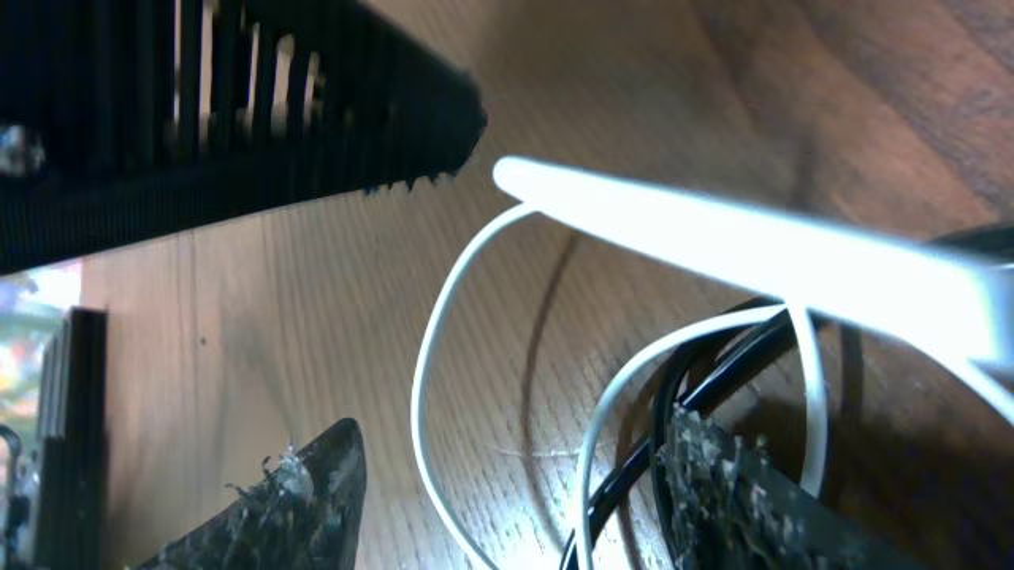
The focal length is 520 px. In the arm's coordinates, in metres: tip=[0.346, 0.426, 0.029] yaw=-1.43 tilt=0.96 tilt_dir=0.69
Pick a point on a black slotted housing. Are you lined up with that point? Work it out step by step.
Black slotted housing: pixel (143, 179)
Spot straight below the gripper: (584, 471)
Offset right in the picture: about -0.014 m
Offset up in the picture: about 0.036 m
Picture right, in the arm's axes = (cos(yaw), sin(yaw)) = (cos(-1.43), sin(-1.43)) = (0.140, -0.990)
Picture up, in the arm's axes = (-sin(yaw), cos(yaw)) = (0.990, 0.140)
Move = offset right * picture right + offset up * picture up = -0.014 * (0.140, -0.990) + 0.036 * (0.990, 0.140) = (0.034, 0.019) m
Goal = tip + move = (0.346, 0.426) + (0.034, 0.019) = (0.380, 0.445) m
Length of the move = sqrt(0.034^2 + 0.019^2) = 0.039 m
Lined up (within 0.02 m)? 0.039 >= 0.02, so no
